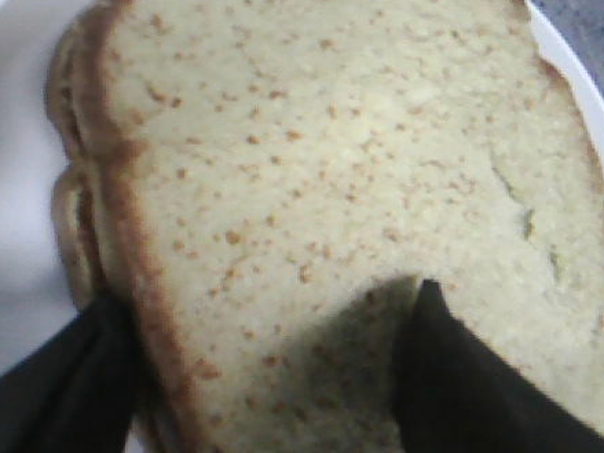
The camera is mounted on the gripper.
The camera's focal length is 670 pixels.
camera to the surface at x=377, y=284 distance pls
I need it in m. 0.127m
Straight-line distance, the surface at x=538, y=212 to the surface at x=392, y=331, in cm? 4.3cm
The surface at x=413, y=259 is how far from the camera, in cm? 13.0cm
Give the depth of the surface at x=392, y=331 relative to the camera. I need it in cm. 12.8cm
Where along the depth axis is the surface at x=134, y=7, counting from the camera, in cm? 12.0cm
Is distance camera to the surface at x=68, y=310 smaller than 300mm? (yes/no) yes
